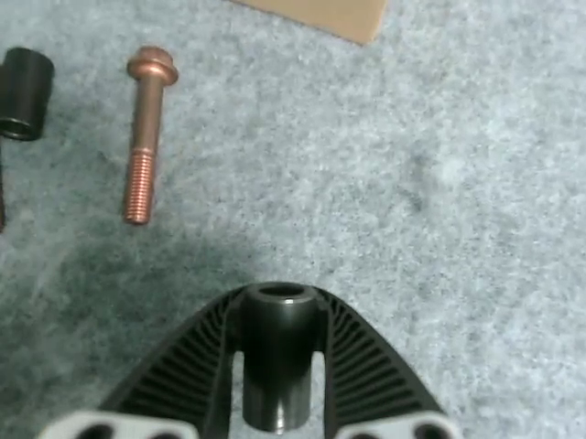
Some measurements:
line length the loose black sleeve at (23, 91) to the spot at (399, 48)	162 millimeters
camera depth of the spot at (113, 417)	71 millimeters
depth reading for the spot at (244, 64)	187 millimeters
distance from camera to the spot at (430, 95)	189 millimeters
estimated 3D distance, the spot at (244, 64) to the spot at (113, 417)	157 millimeters
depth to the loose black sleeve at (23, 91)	161 millimeters
